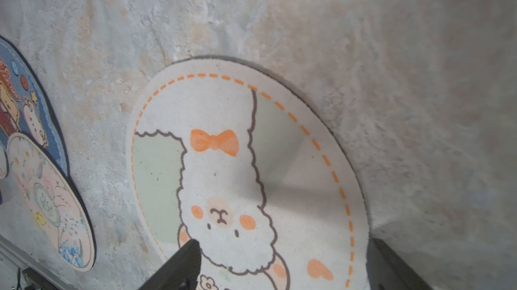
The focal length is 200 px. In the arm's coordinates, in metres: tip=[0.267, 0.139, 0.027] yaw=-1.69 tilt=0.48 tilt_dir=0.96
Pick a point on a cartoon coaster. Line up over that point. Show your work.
Cartoon coaster: pixel (244, 179)
Going straight down, the gripper lands at: (298, 222)
Offset right in the image ≈ -0.033 m
Offset up in the image ≈ 0.017 m
Image right, in the arm's axes = (cos(yaw), sin(yaw)) = (cos(-1.69), sin(-1.69)) = (-0.119, -0.993)
Image up, in the arm's axes = (-sin(yaw), cos(yaw)) = (0.993, -0.119)
Move = offset right × image right + offset up × image up = -0.033 × (-0.119, -0.993) + 0.017 × (0.993, -0.119) = (0.021, 0.031) m
Goal = tip + move = (0.267, 0.139) + (0.021, 0.031) = (0.288, 0.170) m
Length of the move = √(0.021² + 0.031²) = 0.037 m
Lined up to begin with (within 0.02 m)? 0.037 ≥ 0.02, so no
